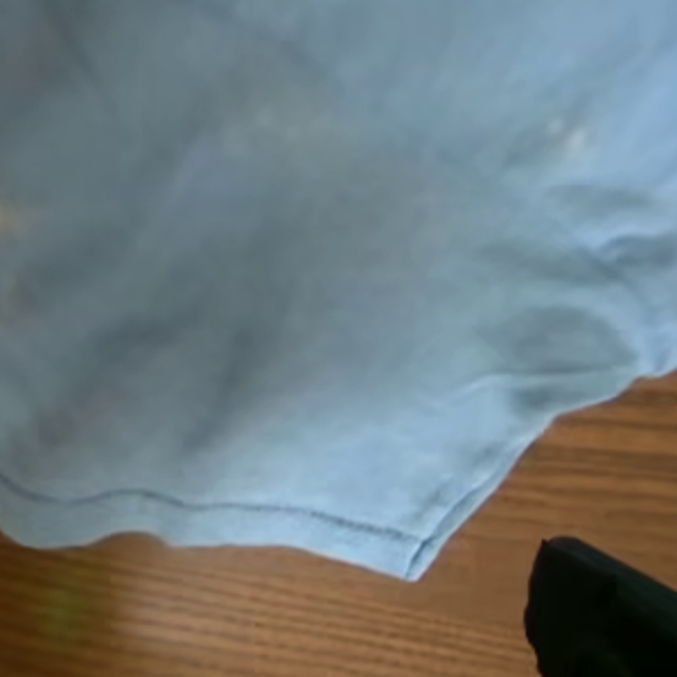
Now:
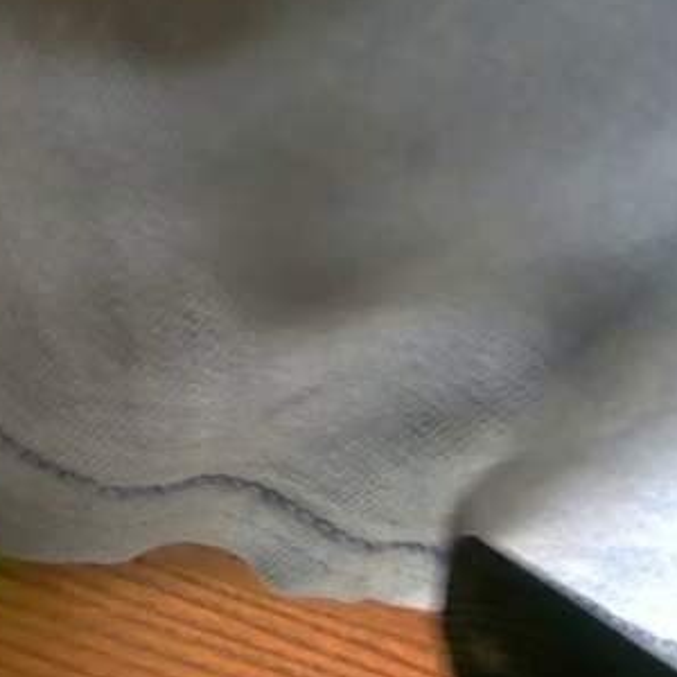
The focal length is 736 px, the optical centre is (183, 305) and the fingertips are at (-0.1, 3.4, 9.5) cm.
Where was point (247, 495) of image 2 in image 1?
[136, 497]
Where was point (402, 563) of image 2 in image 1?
[227, 516]
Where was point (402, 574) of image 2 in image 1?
[230, 522]
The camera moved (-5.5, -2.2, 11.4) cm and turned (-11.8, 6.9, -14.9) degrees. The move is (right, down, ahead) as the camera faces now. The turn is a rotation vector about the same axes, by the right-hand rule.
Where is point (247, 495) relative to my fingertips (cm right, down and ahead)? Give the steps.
Same point in image 1: (136, 497)
Lens distortion: small
With the camera's turn undone = (136, 497) rotated by (11.8, -6.9, 14.9) degrees = (21, 315)
Shift in x = 21 - 247 = -226 px
Pixels from centre = 21 - 183 = -162 px
Depth = (focal length · move right - pixels from centre · move ahead) / shift = (736 · (-5.5) - (-162) · 11.4) / (-226) = (-4048 - (-1846.8)) / (-226) = -2201.2 / (-226) = 9.7 cm
Right of the camera = (x - centre x) · depth / focal length = (247 - 183) · 9.7 / 736 = 0.8 cm
Down from the camera = (y - centre y) · depth / focal length = (495 - 305) · 9.7 / 736 = 2.5 cm
Offset = (right, down, depth) - fingertips = (0.8, 2.5, 9.7) - (-0.1, 3.4, 9.5) = (0.9, -0.9, 0.2) cm
Between the fingers? maybe
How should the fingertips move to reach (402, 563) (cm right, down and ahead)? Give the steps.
Same point in image 1: (227, 516)
Lens distortion: small
With the camera's turn undone = (227, 516) rotated by (11.8, -6.9, 14.9) degrees = (104, 354)
Shift in x = 104 - 402 = -298 px
Pixels from centre = 104 - 183 = -79 px
Depth = (focal length · move right - pixels from centre · move ahead) / shift = (736 · (-5.5) - (-79) · 11.4) / (-298) = (-4048 - (-900.6)) / (-298) = -3147.4 / (-298) = 10.6 cm
Right of the camera = (x - centre x) · depth / focal length = (402 - 183) · 10.6 / 736 = 3.2 cm
Down from the camera = (y - centre y) · depth / focal length = (563 - 305) · 10.6 / 736 = 3.7 cm
Offset = (right, down, depth) - fingertips = (3.2, 3.7, 10.6) - (-0.1, 3.4, 9.5) = (3.3, 0.3, 1.1) cm
Between the fingers? maybe
